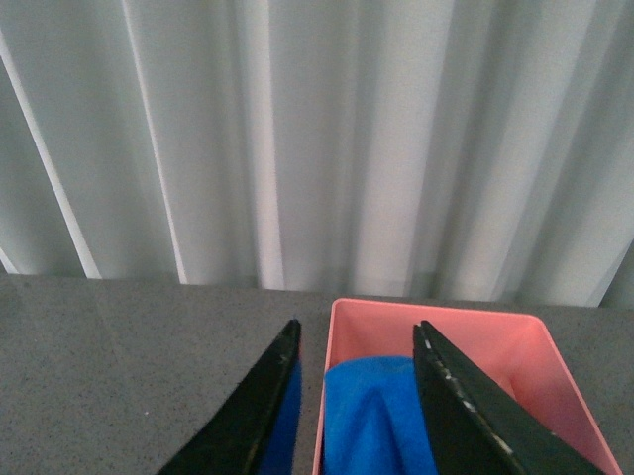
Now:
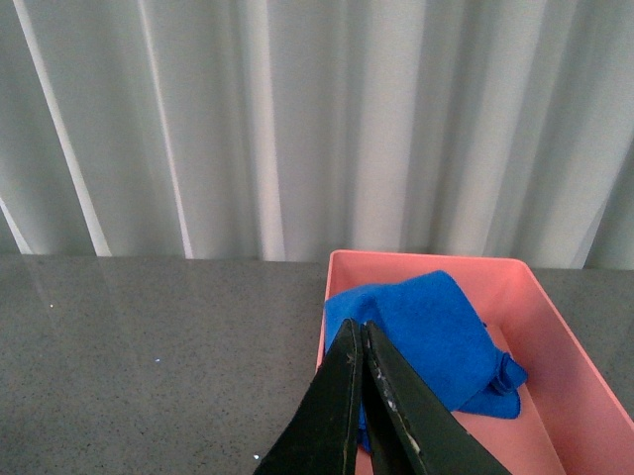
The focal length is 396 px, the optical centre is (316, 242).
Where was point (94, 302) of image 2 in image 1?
[81, 336]
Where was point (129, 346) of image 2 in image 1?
[116, 394]
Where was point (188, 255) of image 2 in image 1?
[182, 280]
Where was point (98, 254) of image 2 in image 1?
[87, 276]
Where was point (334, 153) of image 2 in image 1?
[338, 181]
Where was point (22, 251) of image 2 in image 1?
[8, 271]
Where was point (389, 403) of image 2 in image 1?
on the gripper
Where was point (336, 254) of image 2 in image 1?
[339, 303]
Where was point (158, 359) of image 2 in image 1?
[146, 412]
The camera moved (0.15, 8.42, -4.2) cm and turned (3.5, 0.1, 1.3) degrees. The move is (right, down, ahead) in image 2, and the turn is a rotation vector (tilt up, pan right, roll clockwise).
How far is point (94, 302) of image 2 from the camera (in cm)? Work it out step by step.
Same point in image 1: (81, 336)
Lens distortion: small
With the camera's turn undone = (81, 336) rotated by (-3.5, -0.1, -1.3) degrees = (79, 368)
Shift in y = 368 - 302 = 66 px
Pixels from centre = 368 - 242 = 126 px
Depth = (focal length * move down - pixels from centre * move ahead) / shift = (396 * 8.42 - 126 * (-4.2)) / 66 = (3334.32 - (-529.2)) / 66 = 3863.52 / 66 = 58.5 cm
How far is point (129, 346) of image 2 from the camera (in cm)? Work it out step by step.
Same point in image 1: (116, 394)
Lens distortion: small
With the camera's turn undone = (116, 394) rotated by (-3.5, -0.1, -1.3) degrees = (114, 427)
Shift in y = 427 - 346 = 81 px
Pixels from centre = 427 - 242 = 185 px
Depth = (focal length * move down - pixels from centre * move ahead) / shift = (396 * 8.42 - 185 * (-4.2)) / 81 = (3334.32 - (-777)) / 81 = 4111.32 / 81 = 50.8 cm
